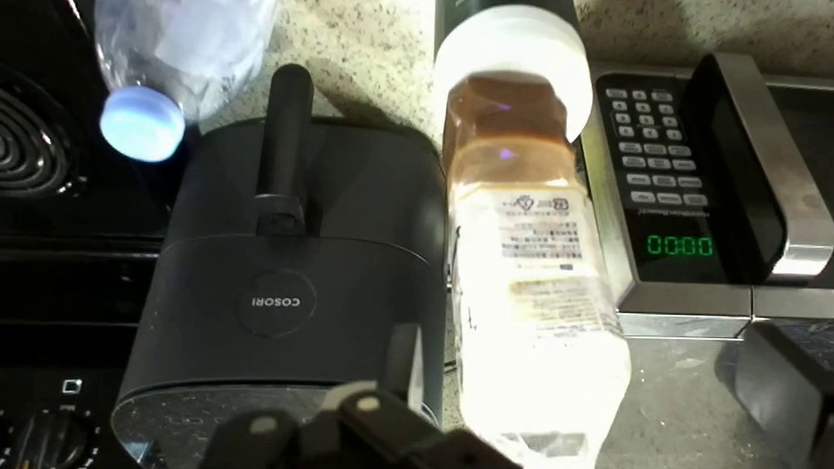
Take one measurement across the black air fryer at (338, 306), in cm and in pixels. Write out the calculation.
Physical span ≈ 24.5 cm
Edges: (161, 254), (444, 338)
Span in the image = √((444 - 161)² + (338 - 254)²) = 295 px
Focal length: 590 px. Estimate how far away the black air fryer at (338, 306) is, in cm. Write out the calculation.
Depth = focal length × physical span / span in the image = 590 × 24.5 / 295 = 49.0 cm
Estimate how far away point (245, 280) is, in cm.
45.4
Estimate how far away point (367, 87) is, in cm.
54.5
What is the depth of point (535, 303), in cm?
20.7
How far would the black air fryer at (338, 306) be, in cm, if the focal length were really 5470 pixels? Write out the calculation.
Depth = focal length × physical span / span in the image = 5470 × 24.5 / 295 = 454.3 cm
